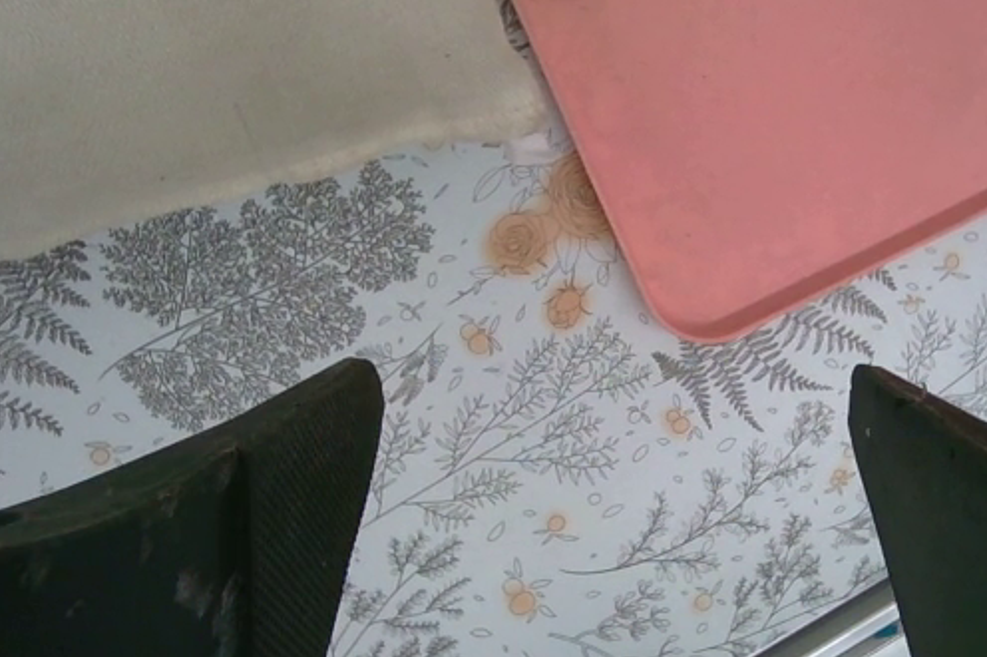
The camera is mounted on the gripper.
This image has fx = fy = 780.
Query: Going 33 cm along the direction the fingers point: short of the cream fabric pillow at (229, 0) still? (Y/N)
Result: N
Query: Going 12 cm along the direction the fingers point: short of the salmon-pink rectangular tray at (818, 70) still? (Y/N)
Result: Y
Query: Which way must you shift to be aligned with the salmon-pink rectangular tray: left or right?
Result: right
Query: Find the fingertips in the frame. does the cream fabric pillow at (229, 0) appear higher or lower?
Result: higher
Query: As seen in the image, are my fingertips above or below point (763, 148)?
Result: below
